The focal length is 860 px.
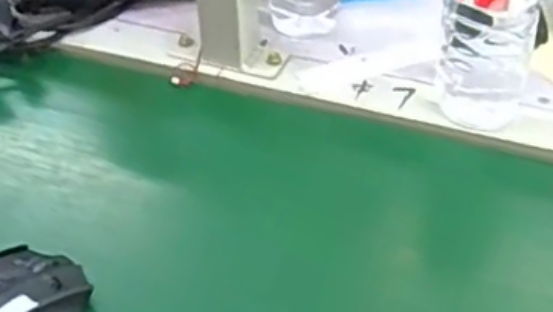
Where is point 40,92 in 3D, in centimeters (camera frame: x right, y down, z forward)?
(-20.0, -5.5, 74.1)

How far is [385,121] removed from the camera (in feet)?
2.22

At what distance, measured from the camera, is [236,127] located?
2.239 ft

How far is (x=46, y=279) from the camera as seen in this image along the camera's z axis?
0.53 m

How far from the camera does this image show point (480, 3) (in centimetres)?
57.8

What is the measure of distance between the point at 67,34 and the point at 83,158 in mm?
163

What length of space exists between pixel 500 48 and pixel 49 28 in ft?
1.32

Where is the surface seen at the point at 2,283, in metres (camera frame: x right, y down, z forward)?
(-0.158, 0.073, 0.514)

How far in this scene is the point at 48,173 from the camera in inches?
25.08

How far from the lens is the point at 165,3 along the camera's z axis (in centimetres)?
79.8

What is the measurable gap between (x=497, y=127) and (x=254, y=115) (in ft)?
0.62

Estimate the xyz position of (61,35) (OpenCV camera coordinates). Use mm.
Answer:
(-188, -106, 760)

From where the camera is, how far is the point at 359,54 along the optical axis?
735 mm

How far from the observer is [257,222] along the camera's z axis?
67.7 cm

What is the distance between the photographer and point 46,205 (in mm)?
616

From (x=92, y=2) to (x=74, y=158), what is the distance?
0.20 metres
